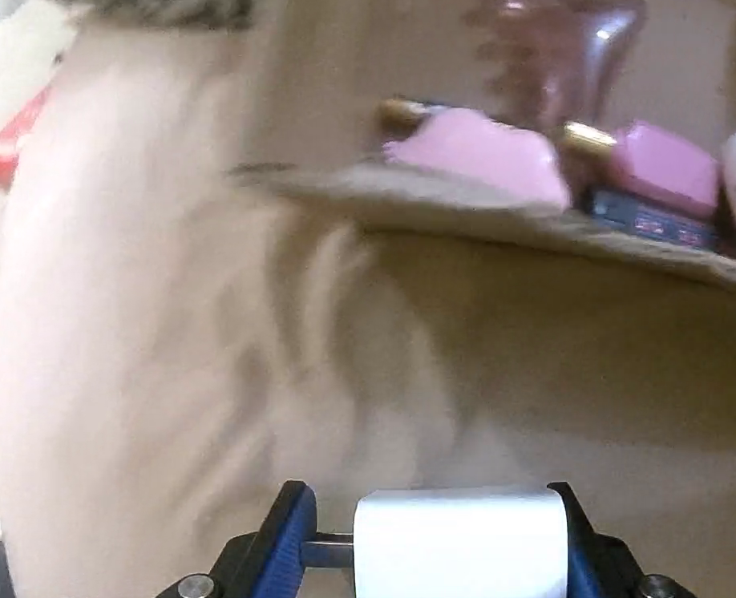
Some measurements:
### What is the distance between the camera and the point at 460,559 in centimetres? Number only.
8.0

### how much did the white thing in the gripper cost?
i can't tell its price from a photo.

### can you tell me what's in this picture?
it's a slightly blurry view of a gripper holding something white over wrinkled beige fabric, with some pink items and a dark object on a brown surface behind it.

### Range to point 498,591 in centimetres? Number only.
7.7

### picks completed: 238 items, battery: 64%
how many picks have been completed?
238 items

